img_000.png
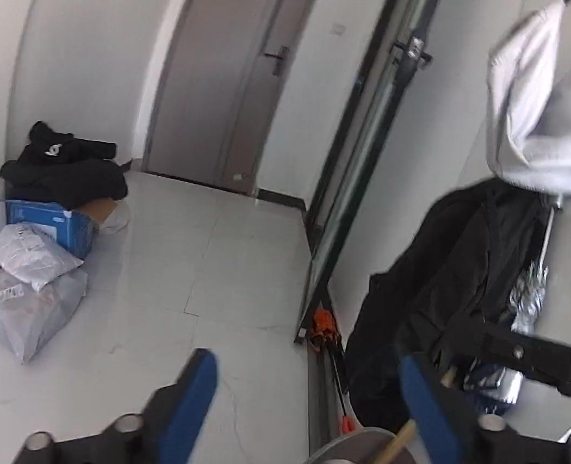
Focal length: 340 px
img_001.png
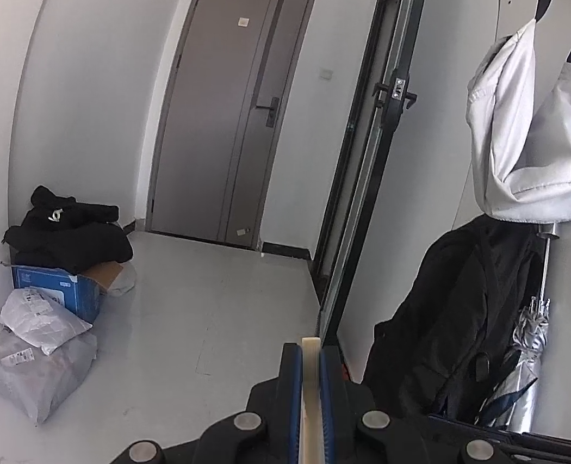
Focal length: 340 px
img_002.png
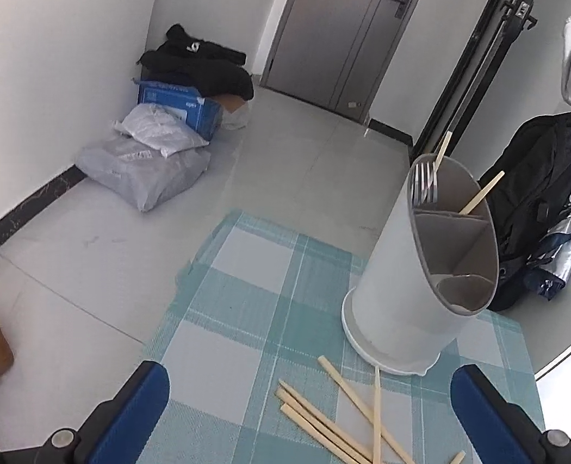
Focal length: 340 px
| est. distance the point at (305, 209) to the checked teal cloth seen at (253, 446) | 109.0 cm. |
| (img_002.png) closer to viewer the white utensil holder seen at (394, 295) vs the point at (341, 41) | The white utensil holder seen at (394, 295). |
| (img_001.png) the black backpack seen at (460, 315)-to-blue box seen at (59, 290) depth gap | 57.7 cm. |
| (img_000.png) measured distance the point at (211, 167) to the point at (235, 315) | 145.9 cm. |
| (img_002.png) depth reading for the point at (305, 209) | 126.1 cm. |
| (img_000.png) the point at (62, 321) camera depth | 80.8 cm. |
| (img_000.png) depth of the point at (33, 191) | 81.3 cm. |
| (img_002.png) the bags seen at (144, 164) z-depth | 97.4 cm. |
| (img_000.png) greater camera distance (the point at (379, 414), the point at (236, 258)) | The point at (236, 258). |
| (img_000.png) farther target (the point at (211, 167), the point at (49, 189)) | The point at (211, 167). |
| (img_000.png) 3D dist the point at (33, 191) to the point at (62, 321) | 40.6 cm. |
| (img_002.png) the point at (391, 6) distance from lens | 186.9 cm. |
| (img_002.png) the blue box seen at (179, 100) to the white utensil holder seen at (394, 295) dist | 117.3 cm. |
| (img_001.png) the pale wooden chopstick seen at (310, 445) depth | 11.0 cm. |
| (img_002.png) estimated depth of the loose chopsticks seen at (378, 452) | 21.0 cm. |
